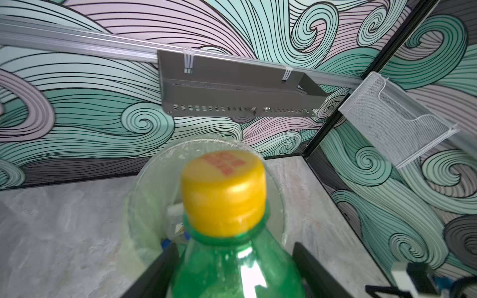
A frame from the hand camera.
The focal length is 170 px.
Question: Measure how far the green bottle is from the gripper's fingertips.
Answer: 2.6 cm

